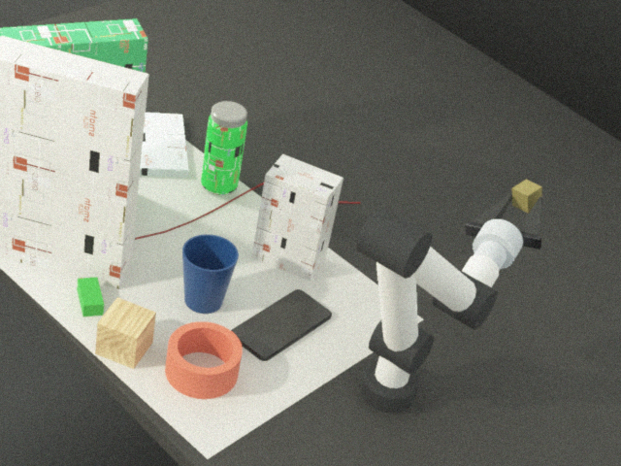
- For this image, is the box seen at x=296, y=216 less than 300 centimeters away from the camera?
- yes
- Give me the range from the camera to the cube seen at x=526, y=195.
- 186 centimeters
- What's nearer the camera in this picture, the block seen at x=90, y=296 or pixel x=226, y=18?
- the block seen at x=90, y=296
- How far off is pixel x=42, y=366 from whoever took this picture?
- 258 centimeters
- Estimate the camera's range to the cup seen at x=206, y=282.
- 177 centimeters
